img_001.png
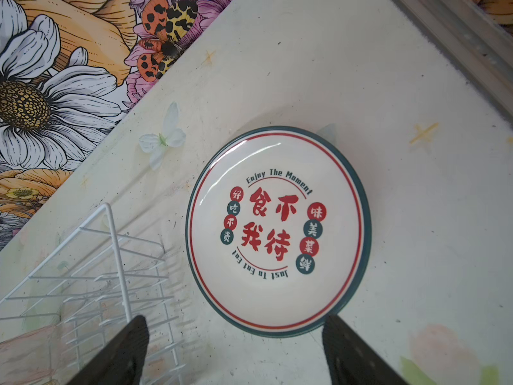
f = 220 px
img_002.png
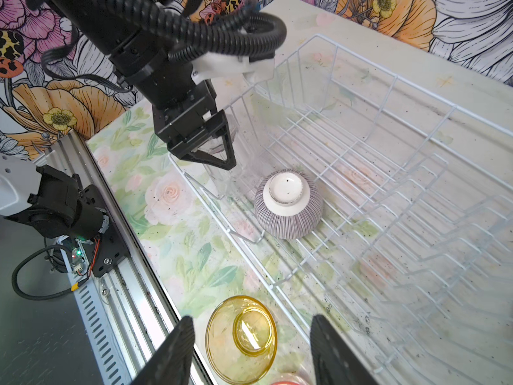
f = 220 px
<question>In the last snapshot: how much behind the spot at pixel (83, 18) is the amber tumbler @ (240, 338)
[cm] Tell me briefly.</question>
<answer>Something like 15.7 cm.</answer>
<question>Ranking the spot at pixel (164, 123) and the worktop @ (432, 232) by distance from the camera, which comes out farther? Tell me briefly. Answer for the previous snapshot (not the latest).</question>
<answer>The spot at pixel (164, 123) is the more distant one.</answer>
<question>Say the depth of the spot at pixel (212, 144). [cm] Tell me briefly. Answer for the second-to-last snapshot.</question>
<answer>Close to 31.6 cm.</answer>
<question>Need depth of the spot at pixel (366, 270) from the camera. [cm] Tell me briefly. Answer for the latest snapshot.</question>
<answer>I'd say 32.5 cm.</answer>
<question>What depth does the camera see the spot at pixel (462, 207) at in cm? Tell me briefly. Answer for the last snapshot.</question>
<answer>It's about 34.3 cm away.</answer>
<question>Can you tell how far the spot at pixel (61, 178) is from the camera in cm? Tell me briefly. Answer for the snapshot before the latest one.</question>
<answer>It's roughly 52.2 cm from the lens.</answer>
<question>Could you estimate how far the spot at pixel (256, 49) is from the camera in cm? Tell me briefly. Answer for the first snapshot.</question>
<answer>Close to 31.2 cm.</answer>
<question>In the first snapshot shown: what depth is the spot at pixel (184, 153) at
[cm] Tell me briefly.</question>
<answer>Around 33.7 cm.</answer>
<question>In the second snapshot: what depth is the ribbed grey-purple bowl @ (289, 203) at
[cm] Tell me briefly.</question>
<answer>The ribbed grey-purple bowl @ (289, 203) sits about 30.3 cm away.</answer>
